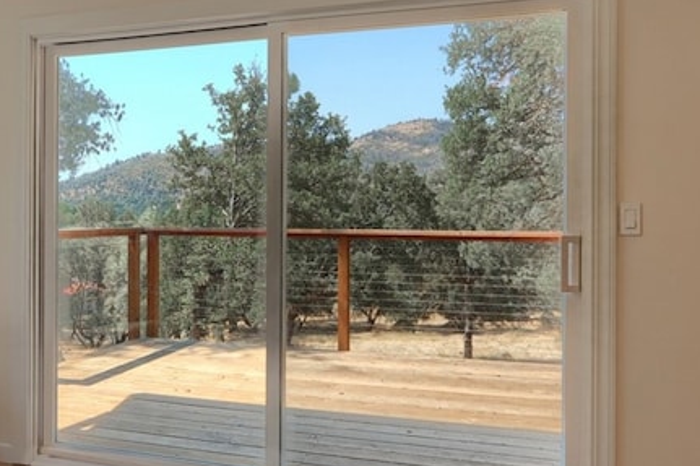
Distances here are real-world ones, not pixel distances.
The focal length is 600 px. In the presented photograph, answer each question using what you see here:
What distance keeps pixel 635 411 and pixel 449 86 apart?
1.39 metres

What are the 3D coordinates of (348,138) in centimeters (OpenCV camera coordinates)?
(-1, -40, 254)

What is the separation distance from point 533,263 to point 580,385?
0.48 metres

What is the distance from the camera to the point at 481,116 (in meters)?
2.42

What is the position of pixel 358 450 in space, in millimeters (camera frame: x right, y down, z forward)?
(28, 934, 2617)

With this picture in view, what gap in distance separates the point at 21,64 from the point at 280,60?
1.31 meters

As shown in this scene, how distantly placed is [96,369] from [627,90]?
2643mm

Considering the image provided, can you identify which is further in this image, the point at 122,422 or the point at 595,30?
the point at 122,422

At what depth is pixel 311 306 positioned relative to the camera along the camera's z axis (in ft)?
8.53

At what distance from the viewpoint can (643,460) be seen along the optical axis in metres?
2.29

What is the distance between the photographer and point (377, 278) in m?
2.55

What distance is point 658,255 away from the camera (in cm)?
225

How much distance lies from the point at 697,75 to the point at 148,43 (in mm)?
2250

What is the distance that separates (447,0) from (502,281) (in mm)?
1138

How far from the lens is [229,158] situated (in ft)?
8.78

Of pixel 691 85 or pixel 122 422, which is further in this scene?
pixel 122 422

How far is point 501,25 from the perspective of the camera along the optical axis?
2386 mm

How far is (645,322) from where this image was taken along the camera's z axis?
2.27m

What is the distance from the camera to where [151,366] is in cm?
283

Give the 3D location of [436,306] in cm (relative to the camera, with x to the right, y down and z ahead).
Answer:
(35, 30, 251)
